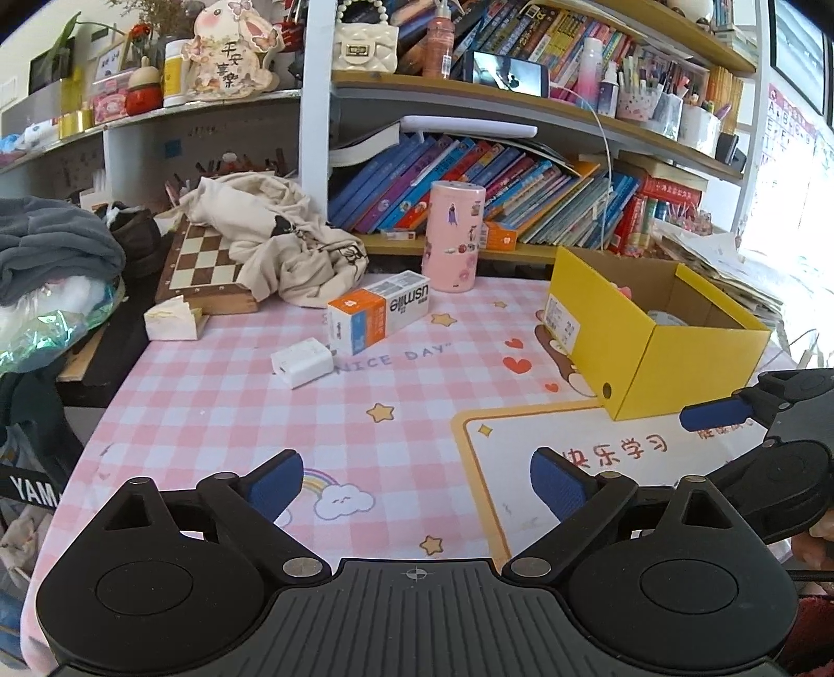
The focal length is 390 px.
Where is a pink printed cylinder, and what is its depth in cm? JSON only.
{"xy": [456, 203], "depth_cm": 52.1}
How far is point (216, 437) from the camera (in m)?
0.313
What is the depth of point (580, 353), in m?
0.443
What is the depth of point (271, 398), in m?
0.364
